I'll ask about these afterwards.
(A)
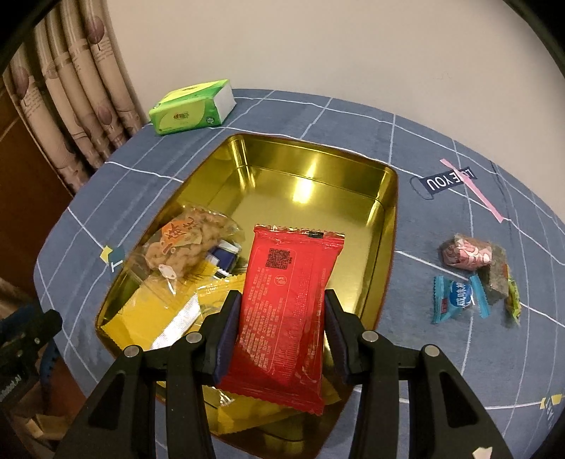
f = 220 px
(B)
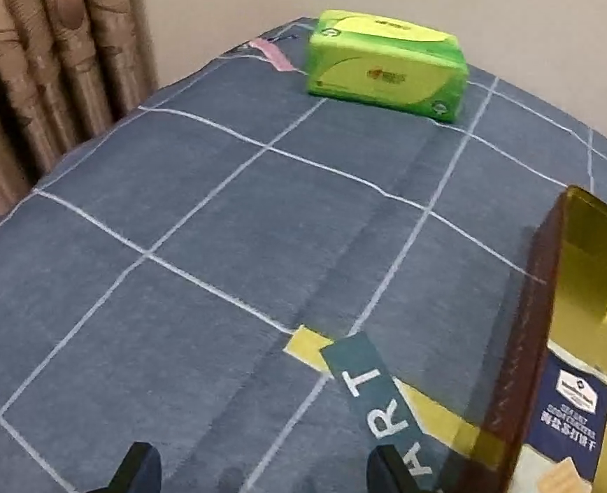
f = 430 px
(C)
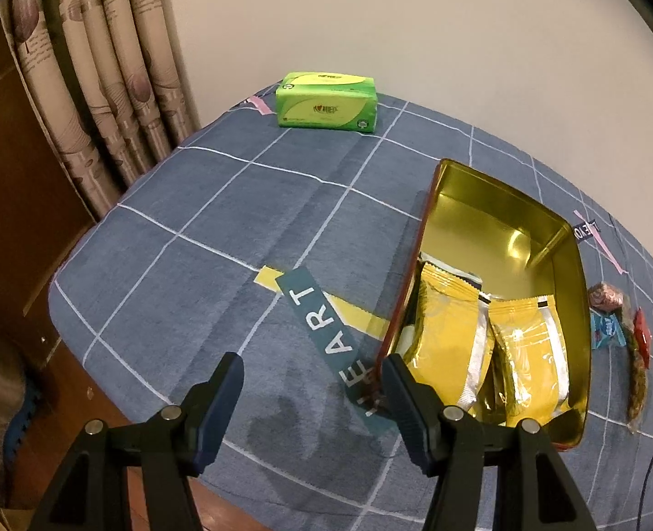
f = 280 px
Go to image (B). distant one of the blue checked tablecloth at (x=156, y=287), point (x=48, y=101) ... point (x=48, y=101)
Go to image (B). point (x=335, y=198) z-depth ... 27.8 cm
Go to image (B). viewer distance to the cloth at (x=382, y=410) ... 18.6 cm
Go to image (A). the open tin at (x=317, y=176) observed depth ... 22.1 cm
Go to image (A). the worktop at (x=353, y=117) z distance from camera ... 30.8 cm
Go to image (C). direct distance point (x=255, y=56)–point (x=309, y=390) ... 64.9 cm
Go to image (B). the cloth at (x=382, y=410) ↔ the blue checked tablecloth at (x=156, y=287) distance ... 13.4 cm
